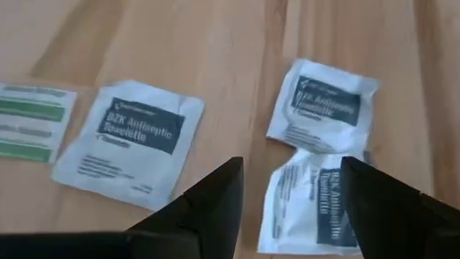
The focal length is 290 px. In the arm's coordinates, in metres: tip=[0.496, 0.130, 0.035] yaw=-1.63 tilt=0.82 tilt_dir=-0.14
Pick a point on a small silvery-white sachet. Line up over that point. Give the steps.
Small silvery-white sachet: pixel (121, 162)
Where the gripper would land: (285, 184)
Gap right in the picture ≈ -0.076 m
Gap up in the picture ≈ 0.007 m
Picture right, in the arm's axes = (cos(yaw), sin(yaw)) = (cos(-1.63), sin(-1.63)) = (-0.059, -0.998)
Picture up, in the arm's axes = (-sin(yaw), cos(yaw)) = (0.998, -0.059)
Move = gap right × picture right + gap up × picture up = -0.076 × (-0.059, -0.998) + 0.007 × (0.998, -0.059) = (0.011, 0.075) m
New position = tip + move = (0.496, 0.130) + (0.011, 0.075) = (0.507, 0.205) m
Length of the move = √(0.011² + 0.075²) = 0.076 m
Lined up to begin with (within 0.02 m)? 0.076 ≥ 0.02, so no
